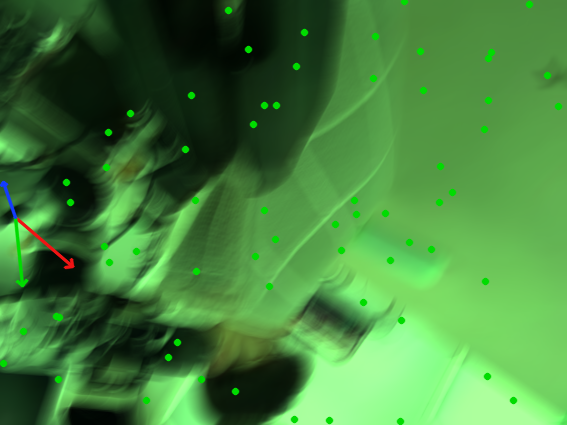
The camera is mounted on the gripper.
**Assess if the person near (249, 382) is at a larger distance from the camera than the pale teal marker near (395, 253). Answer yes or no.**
Yes

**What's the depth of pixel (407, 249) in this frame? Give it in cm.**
34 centimetres or so.

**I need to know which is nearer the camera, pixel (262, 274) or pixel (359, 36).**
Pixel (359, 36) is closest.

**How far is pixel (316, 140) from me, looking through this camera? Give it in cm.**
15 centimetres.

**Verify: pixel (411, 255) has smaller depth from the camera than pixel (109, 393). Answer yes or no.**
No

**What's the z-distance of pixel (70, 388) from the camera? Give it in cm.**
Close to 24 centimetres.

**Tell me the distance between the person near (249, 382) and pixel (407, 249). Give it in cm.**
Approximately 63 centimetres.

